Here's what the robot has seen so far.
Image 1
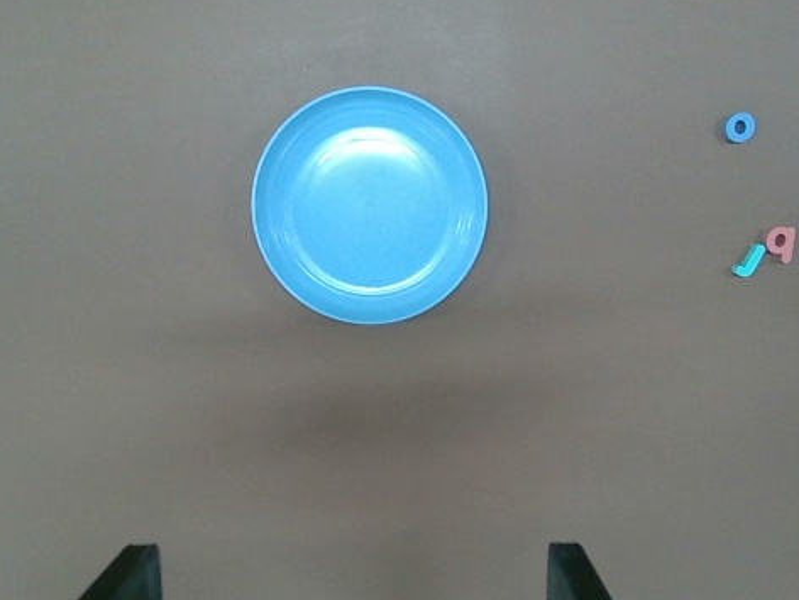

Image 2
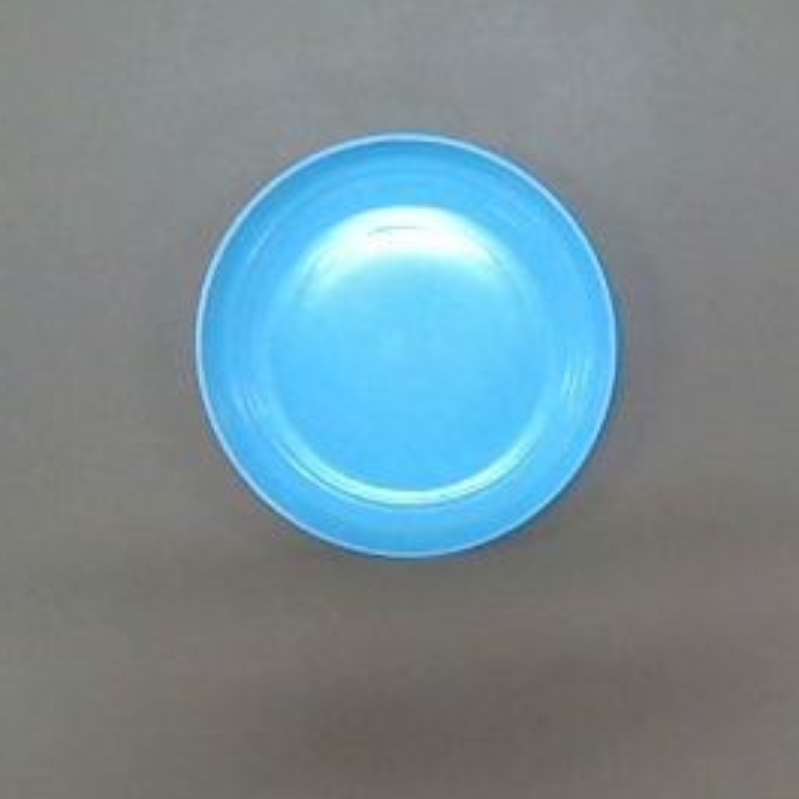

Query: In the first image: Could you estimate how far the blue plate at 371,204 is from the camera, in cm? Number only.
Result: 56.6
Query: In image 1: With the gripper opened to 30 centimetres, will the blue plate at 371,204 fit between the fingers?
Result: yes
